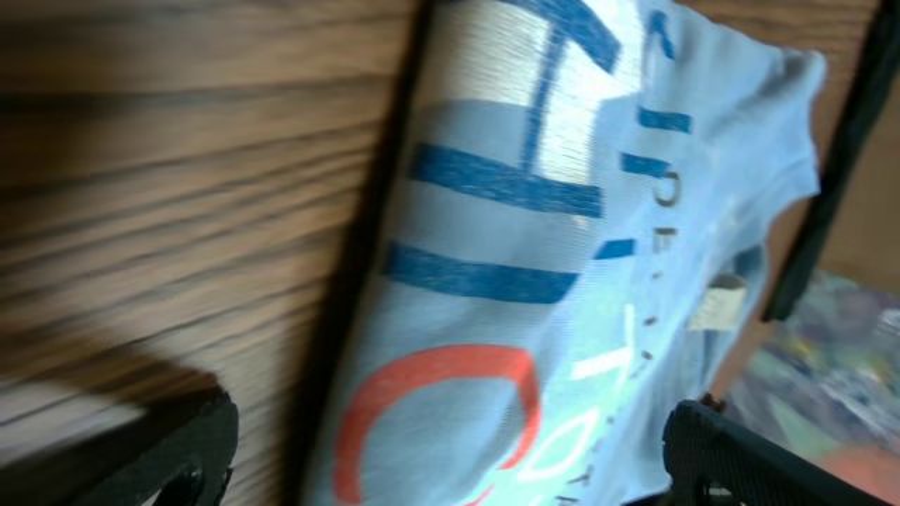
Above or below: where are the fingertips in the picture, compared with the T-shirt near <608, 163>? Below
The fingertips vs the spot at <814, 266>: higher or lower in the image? Lower
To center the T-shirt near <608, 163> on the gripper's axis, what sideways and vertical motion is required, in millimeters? Right: 41 mm, then up: 42 mm
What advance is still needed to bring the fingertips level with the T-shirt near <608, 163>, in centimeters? 4.4 cm
